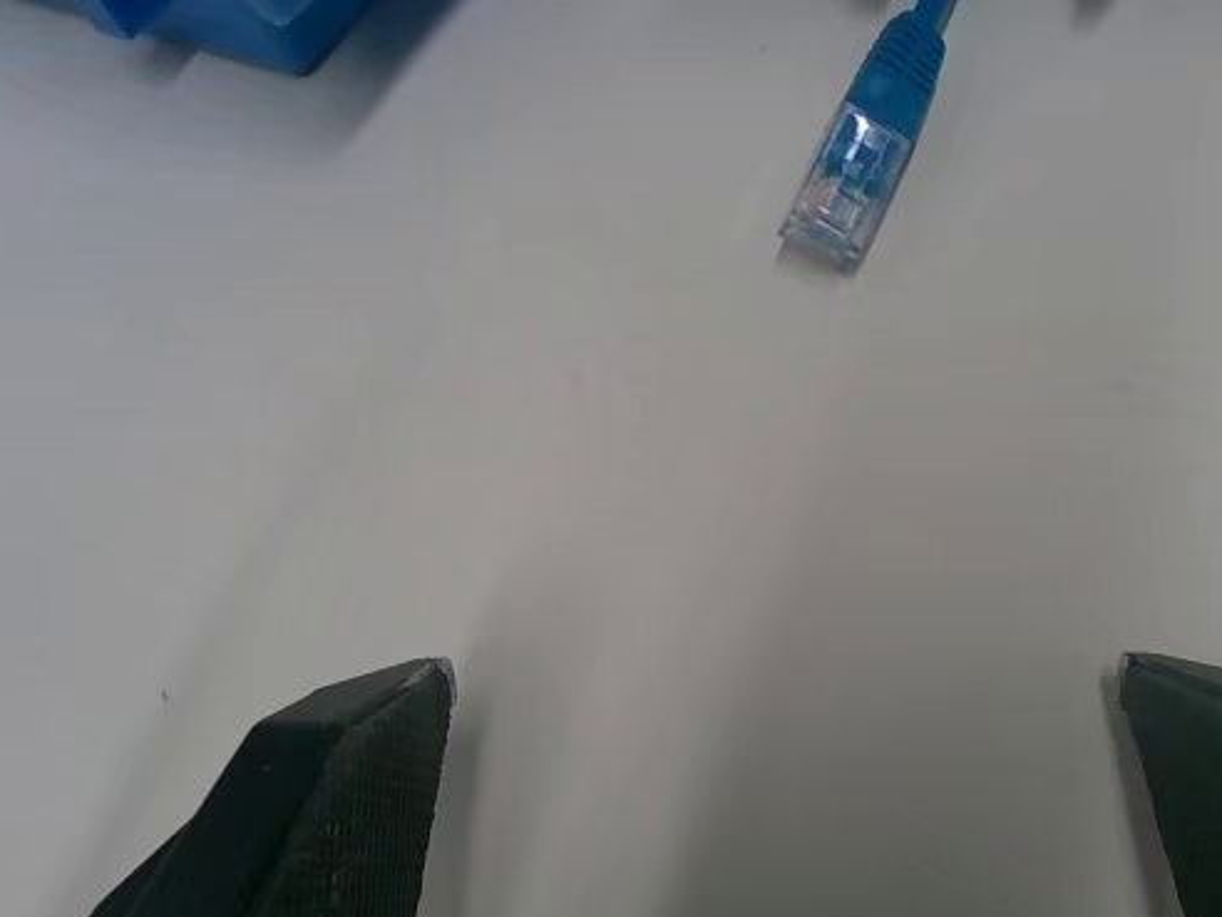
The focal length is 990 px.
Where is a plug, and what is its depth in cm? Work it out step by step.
Pixel: (860, 170)
Edges: (838, 110), (914, 145)
Apparent size = √((914 − 838)² + (145 − 110)²) = 84 px
Physical size ≈ 1.2 cm
Depth = focal length × physical size / apparent size = 990 × 1.2 / 84 = 14.1 cm
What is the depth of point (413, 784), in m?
0.086
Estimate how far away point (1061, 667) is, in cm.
10.5
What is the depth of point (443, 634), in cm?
11.7
